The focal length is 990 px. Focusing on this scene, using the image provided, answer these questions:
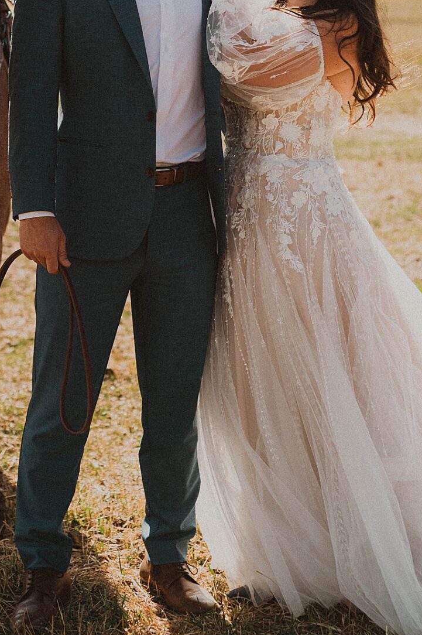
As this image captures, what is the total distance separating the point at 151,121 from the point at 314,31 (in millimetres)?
596

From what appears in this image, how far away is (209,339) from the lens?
11.1 feet

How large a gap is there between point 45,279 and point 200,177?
1.99 feet

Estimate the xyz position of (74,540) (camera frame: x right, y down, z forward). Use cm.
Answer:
(-53, 84, 393)

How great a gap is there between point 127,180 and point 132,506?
5.65 ft

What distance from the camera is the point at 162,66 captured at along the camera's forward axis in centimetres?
299

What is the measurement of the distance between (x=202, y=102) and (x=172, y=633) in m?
1.73

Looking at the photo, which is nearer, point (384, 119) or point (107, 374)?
point (107, 374)

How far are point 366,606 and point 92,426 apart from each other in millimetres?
2160

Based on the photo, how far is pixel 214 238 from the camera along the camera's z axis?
3.35 meters

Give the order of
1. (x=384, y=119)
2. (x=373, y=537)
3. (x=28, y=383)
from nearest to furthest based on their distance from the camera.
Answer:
(x=373, y=537) < (x=28, y=383) < (x=384, y=119)

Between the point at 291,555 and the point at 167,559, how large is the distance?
45cm

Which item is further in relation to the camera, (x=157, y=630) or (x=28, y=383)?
(x=28, y=383)

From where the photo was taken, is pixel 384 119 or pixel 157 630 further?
pixel 384 119

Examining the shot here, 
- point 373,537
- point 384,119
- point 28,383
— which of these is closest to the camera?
point 373,537

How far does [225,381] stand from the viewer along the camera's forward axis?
11.2ft

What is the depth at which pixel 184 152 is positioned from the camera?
10.3ft

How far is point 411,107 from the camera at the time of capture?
15.9 m

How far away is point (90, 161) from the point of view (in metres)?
2.98

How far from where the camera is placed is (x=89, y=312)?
3174 millimetres

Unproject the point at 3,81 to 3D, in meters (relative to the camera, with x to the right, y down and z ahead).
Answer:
(-0.93, -1.05, 4.29)

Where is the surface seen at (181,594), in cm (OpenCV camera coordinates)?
(-10, 92, 349)

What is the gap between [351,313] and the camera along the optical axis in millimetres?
3294
